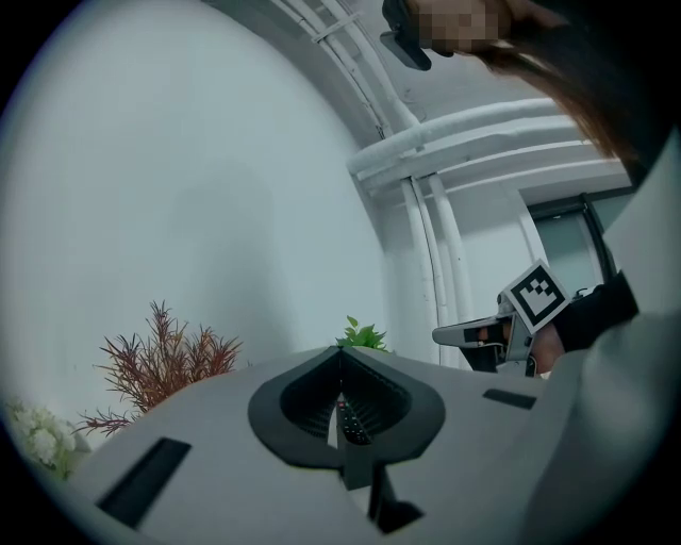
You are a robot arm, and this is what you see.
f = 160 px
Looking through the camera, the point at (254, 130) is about 15.7 in away.
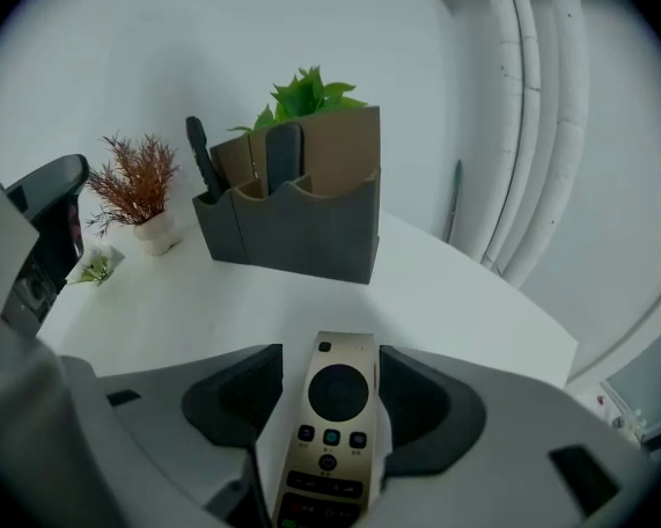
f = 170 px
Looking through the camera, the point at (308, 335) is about 5.5 in away.
